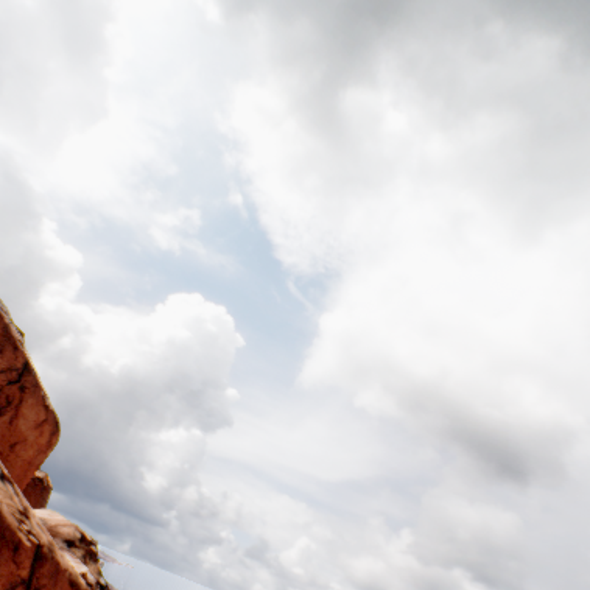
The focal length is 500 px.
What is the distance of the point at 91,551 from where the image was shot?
3148 centimetres

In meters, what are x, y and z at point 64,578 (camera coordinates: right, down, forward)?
(-9.07, 11.33, 18.24)

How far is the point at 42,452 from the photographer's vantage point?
32.2 meters

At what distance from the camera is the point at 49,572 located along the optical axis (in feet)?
56.4

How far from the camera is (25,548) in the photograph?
48.6 feet

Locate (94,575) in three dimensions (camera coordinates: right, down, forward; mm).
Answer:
(-13086, 18555, 30238)

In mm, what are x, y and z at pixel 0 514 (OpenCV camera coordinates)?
(-9041, 6882, 14497)

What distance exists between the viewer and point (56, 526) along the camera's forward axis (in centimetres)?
3121

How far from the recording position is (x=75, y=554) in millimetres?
29901

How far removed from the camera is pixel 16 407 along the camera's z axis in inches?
1153

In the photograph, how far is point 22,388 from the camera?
29638 millimetres

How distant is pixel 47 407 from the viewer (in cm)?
3248
